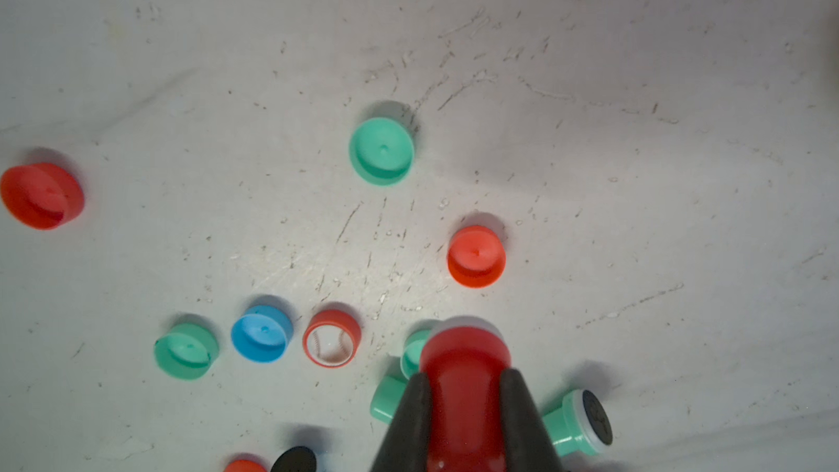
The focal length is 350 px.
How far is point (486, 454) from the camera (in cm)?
7.6
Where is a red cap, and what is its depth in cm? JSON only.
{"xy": [477, 257], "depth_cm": 16.4}
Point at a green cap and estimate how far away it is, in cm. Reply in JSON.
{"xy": [390, 390], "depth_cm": 17.4}
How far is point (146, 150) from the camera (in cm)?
14.9
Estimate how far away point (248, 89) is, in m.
0.142
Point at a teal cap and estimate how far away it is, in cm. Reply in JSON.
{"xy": [382, 150], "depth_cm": 14.8}
